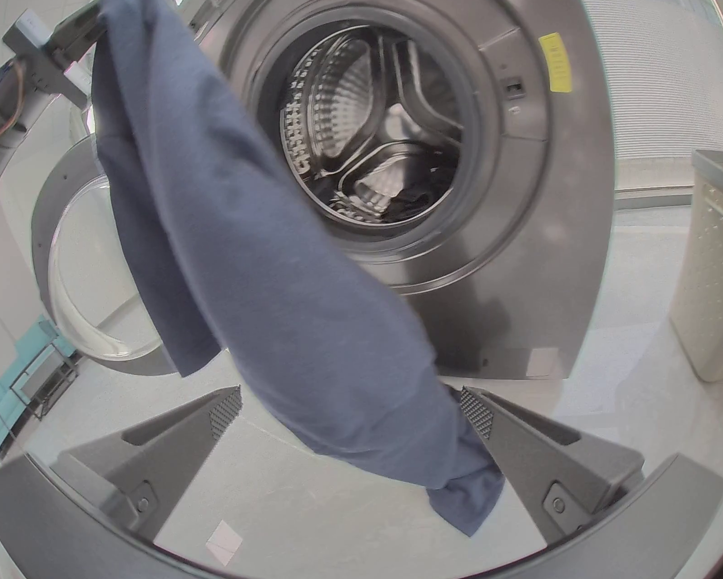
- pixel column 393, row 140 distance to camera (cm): 47.0
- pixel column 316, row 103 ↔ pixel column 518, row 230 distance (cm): 54.6
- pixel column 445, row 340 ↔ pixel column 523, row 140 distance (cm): 31.2
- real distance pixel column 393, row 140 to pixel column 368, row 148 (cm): 6.3
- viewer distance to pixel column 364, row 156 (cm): 52.3
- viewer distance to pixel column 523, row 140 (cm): 17.6
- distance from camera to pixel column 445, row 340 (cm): 38.9
